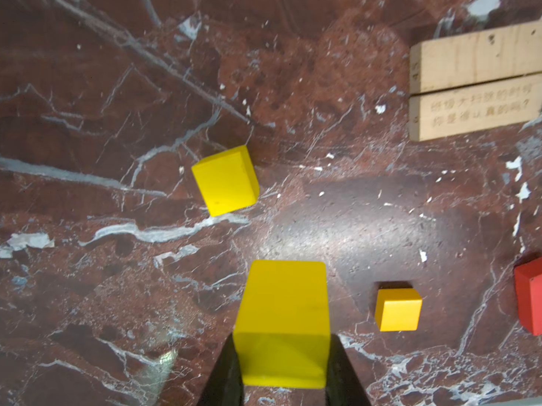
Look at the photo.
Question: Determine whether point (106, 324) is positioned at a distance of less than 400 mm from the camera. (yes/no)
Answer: Yes

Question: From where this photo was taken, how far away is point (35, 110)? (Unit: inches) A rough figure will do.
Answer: Somewhere near 7 in.

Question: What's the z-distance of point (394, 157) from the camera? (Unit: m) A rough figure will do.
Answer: About 0.17 m.

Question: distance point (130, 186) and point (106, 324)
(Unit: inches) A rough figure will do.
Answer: Approximately 5 in.

